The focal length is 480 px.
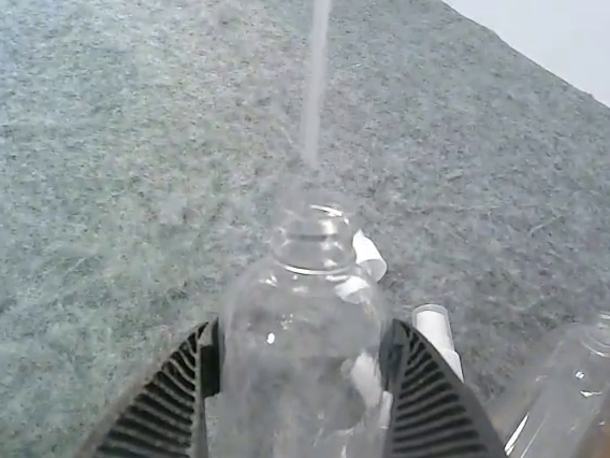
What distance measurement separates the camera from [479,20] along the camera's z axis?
51.9 centimetres

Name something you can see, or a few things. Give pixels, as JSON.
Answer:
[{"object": "clear bottle", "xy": [304, 333]}, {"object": "tube", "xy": [318, 74]}]

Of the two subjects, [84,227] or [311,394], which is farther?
[84,227]

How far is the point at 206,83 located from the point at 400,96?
163mm

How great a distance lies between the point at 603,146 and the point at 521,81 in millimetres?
97

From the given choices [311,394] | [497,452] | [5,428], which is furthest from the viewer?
[5,428]

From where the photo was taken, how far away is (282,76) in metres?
0.398

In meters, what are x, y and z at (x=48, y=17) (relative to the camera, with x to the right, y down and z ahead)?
(-0.196, -0.161, 0.380)

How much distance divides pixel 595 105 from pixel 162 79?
401mm

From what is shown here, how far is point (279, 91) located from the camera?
0.385 metres

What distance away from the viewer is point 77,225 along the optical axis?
27.8 cm

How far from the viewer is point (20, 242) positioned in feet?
0.870

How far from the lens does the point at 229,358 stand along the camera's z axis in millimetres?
135

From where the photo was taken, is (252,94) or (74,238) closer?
(74,238)

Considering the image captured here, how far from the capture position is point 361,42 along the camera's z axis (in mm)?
451

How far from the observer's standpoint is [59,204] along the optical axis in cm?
28.4

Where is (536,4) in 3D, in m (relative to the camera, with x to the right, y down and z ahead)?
(0.228, -0.220, 0.474)

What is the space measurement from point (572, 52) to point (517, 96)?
8.5 cm
